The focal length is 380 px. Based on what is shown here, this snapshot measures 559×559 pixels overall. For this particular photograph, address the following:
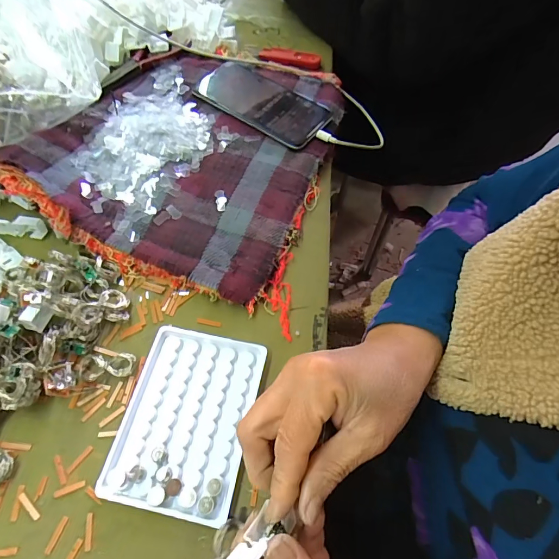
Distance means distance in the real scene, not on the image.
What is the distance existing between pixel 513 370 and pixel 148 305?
0.930 ft

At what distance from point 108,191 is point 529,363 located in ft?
1.254

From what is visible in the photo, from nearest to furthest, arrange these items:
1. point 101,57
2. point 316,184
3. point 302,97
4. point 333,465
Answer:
point 333,465 → point 316,184 → point 302,97 → point 101,57

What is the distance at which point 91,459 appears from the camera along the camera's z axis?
280mm

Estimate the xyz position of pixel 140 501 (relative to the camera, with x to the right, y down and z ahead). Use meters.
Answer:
(-0.095, 0.152, 0.261)

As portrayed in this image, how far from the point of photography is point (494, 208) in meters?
0.321

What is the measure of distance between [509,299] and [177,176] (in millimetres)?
323

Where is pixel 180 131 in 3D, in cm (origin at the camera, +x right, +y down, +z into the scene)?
(-11.0, -16.5, 42.4)

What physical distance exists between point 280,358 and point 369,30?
479mm

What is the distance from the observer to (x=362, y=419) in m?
0.209

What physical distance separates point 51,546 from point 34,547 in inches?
0.46

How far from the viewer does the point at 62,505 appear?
0.266 metres

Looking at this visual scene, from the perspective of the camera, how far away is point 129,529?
0.259 metres

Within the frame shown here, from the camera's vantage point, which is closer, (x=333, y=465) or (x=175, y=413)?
(x=333, y=465)

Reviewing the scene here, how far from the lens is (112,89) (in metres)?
0.465

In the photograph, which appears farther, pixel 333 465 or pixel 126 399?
pixel 126 399

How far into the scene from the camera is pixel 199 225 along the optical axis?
0.371m

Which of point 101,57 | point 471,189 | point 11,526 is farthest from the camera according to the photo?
point 101,57

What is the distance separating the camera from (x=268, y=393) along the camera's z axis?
22.4cm

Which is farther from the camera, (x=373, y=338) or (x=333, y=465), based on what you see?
(x=373, y=338)

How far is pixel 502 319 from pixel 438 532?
183 mm

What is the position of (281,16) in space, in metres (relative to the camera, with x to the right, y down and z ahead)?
(0.004, -0.414, 0.600)

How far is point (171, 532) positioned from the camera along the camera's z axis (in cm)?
25.8
